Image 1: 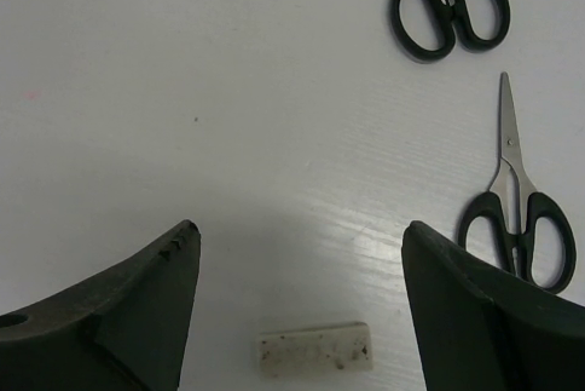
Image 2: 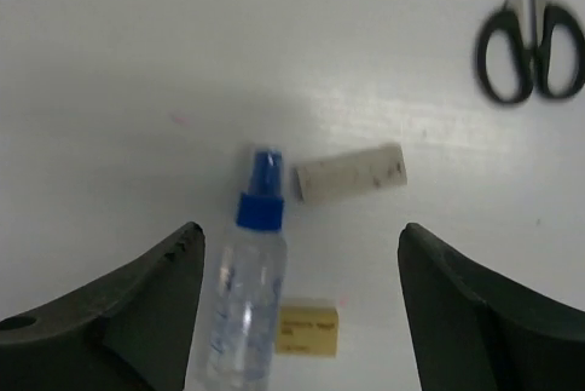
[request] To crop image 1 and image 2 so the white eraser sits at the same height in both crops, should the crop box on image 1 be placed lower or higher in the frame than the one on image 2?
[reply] Lower.
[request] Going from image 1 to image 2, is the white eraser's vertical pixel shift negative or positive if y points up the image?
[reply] Positive.
